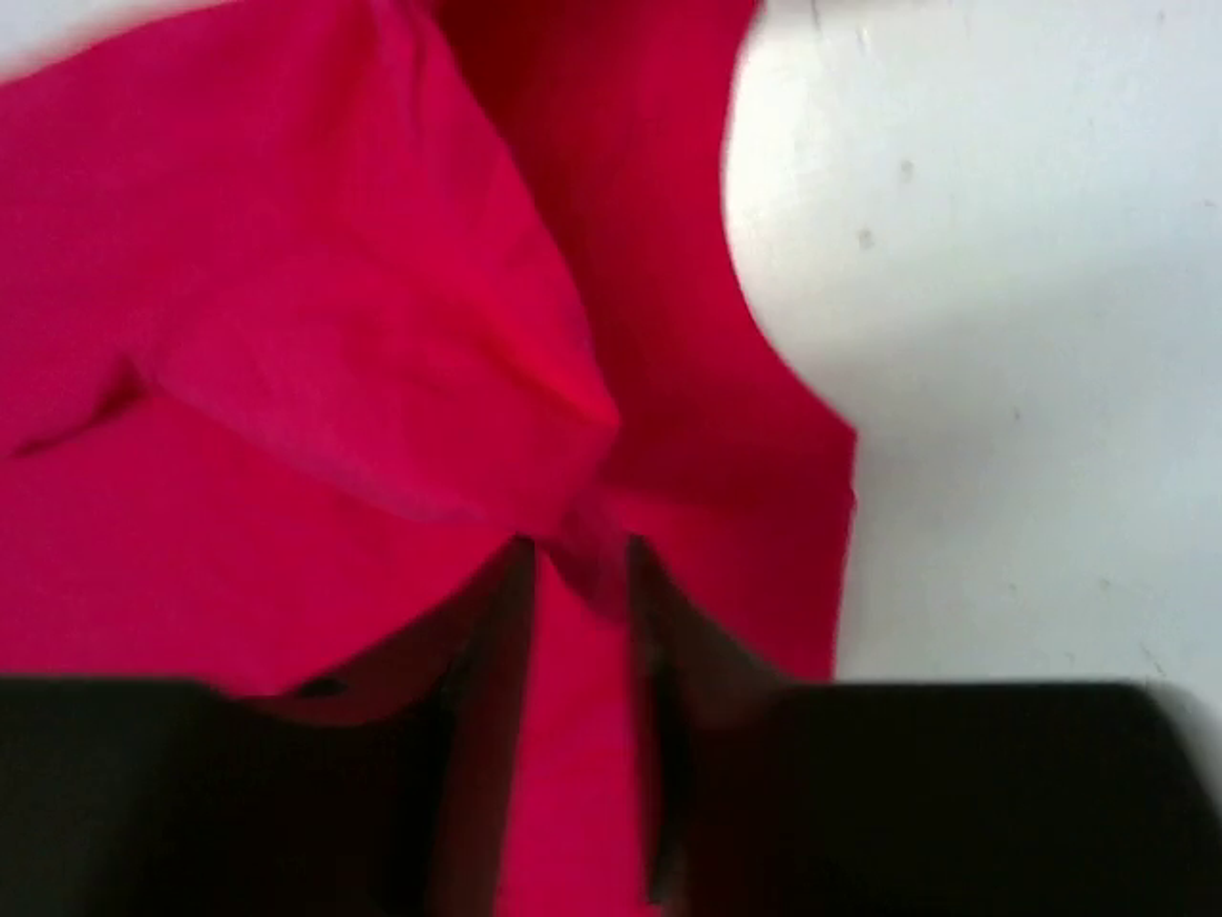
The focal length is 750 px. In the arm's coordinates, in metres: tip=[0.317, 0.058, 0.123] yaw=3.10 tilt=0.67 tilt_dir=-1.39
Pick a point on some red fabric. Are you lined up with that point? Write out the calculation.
Red fabric: pixel (308, 358)
Spot straight below the gripper: (648, 444)
Offset right in the image: about -0.113 m
Offset up in the image: about 0.027 m
Image right, in the arm's axes = (cos(yaw), sin(yaw)) = (cos(3.10), sin(3.10)) = (-0.999, 0.042)
Image up, in the arm's axes = (-sin(yaw), cos(yaw)) = (-0.042, -0.999)
Move = offset right * image right + offset up * image up = -0.113 * (-0.999, 0.042) + 0.027 * (-0.042, -0.999) = (0.112, -0.032) m
Target = tip + move = (0.317, 0.058) + (0.112, -0.032) = (0.429, 0.026) m
Length of the move = sqrt(0.112^2 + (-0.032)^2) = 0.116 m
Lined up (within 0.02 m)? 0.116 >= 0.02, so no
